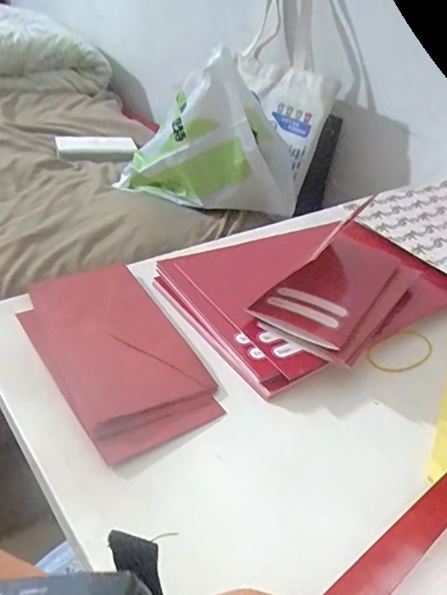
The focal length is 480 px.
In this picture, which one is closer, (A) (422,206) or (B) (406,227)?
(B) (406,227)

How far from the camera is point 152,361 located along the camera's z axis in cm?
37.2

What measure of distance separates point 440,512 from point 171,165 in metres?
0.69

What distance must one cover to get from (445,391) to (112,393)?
0.884 ft

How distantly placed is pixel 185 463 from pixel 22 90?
1237mm

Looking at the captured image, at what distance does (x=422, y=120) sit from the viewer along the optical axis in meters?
0.84

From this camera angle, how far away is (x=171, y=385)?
14.11 inches

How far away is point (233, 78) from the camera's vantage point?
72.2 cm

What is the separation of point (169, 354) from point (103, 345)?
5.4cm

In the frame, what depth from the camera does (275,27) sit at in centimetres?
96.8

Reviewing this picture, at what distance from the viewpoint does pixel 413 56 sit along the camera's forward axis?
0.82 metres

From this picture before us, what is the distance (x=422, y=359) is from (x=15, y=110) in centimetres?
111.4

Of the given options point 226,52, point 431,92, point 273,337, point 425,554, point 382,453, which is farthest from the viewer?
point 431,92

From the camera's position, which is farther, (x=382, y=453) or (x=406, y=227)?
(x=406, y=227)

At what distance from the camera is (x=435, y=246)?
54.7cm

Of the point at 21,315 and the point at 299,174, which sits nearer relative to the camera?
the point at 21,315

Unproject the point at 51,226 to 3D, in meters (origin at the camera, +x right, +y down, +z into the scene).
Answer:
(-0.272, -0.113, 0.756)

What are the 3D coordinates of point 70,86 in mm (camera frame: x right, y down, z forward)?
(-434, -601, 1355)

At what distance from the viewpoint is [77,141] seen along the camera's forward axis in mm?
1012

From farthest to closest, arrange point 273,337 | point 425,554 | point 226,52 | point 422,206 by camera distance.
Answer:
point 226,52 > point 422,206 > point 273,337 > point 425,554

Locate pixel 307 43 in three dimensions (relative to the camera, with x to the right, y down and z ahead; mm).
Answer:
(153, -462, 868)

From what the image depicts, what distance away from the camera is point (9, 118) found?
1130 mm

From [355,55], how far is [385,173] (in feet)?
0.72
